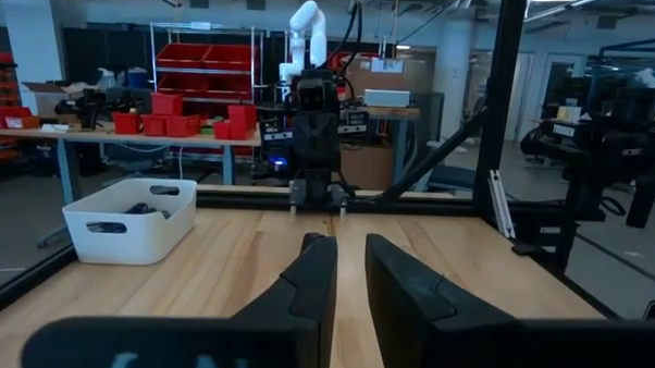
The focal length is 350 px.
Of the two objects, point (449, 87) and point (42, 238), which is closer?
point (42, 238)

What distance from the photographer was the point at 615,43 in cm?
476.2

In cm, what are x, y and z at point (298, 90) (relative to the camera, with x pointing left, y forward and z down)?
(4.8, 58.7, -15.4)

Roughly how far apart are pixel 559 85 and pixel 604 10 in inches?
41.31

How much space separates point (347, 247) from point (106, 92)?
2.808m

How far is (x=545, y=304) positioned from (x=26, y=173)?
5.267m

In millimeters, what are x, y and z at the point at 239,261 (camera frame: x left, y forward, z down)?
(135, 537, 120)

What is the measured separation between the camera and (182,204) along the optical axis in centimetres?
66.4

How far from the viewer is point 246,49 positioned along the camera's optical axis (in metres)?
4.041

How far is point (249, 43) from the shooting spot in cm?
435.5

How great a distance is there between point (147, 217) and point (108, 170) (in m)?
4.356

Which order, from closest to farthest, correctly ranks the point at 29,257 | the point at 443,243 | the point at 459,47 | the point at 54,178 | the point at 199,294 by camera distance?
the point at 199,294
the point at 443,243
the point at 29,257
the point at 54,178
the point at 459,47

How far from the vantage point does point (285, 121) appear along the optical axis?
61.3cm

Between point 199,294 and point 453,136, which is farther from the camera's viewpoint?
point 453,136

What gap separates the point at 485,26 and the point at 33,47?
5.649 metres

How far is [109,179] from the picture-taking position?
12.787 ft

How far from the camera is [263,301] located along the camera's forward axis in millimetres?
64

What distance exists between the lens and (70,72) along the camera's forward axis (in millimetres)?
4306

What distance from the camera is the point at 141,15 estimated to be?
4391 mm

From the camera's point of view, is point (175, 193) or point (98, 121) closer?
point (175, 193)

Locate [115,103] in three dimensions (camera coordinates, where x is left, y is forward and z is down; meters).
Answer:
(1.557, 2.570, -0.588)

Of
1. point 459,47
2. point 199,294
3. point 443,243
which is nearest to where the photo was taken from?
point 199,294

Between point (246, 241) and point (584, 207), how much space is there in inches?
29.14
